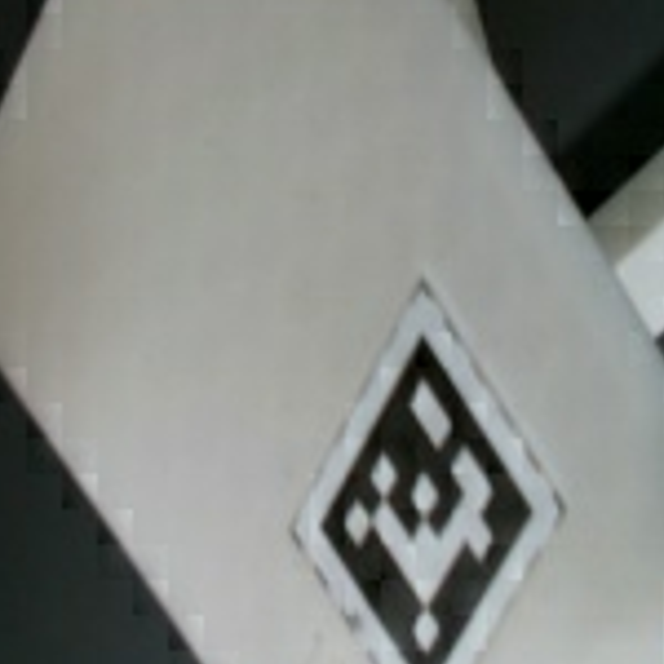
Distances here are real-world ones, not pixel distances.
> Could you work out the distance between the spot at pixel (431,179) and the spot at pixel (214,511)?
About 37 mm
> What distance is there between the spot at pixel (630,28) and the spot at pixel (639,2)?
About 6 mm
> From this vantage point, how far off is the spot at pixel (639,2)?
About 256 mm
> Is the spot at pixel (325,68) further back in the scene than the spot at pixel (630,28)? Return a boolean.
False
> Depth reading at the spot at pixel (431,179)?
About 88 mm
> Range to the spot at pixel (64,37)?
About 84 mm
